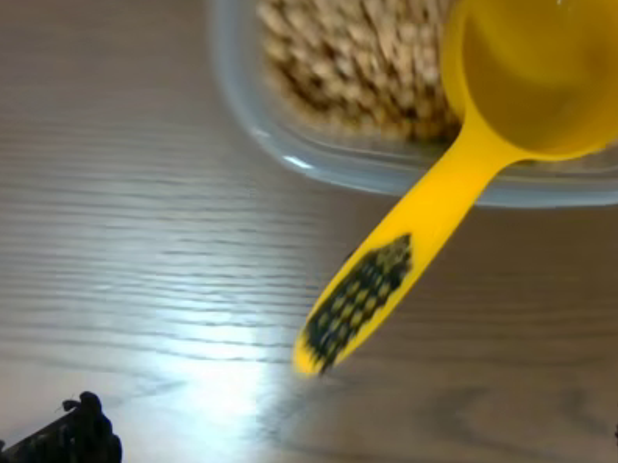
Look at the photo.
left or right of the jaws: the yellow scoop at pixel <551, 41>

right

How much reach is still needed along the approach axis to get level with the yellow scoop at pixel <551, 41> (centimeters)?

10.2

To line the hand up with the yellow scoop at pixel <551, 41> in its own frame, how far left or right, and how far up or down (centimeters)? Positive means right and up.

6.3, 6.6

